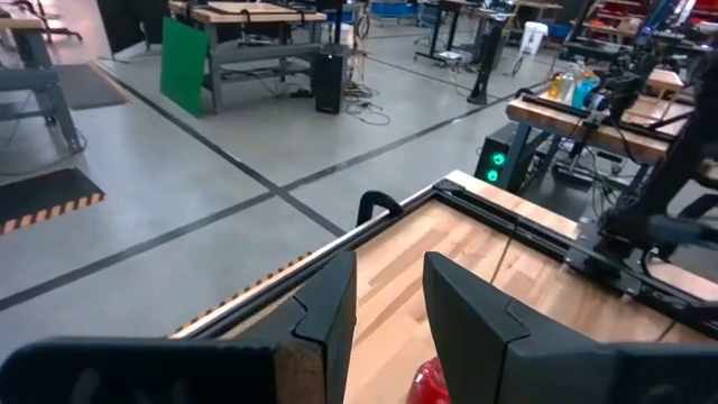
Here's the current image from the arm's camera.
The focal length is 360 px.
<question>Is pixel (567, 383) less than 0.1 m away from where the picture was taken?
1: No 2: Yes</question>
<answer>2</answer>
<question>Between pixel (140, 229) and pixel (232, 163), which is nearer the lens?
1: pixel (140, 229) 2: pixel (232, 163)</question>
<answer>1</answer>
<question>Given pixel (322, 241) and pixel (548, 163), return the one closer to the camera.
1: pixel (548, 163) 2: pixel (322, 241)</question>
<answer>2</answer>
